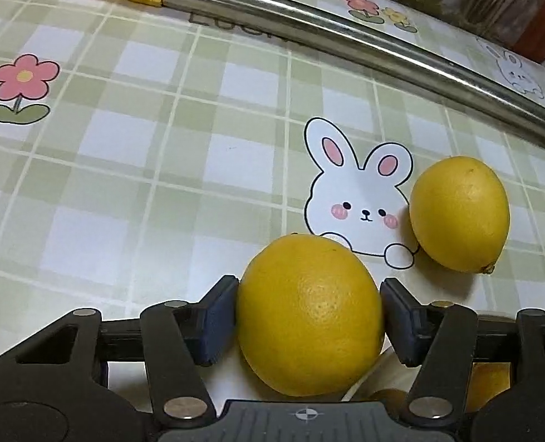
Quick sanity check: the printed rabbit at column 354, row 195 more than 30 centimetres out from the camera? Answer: no
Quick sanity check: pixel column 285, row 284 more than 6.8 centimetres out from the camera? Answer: yes
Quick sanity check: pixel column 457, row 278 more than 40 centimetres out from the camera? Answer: no
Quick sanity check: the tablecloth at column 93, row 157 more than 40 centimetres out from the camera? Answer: no
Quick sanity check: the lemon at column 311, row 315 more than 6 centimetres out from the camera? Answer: yes
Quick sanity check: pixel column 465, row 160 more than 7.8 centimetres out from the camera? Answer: yes
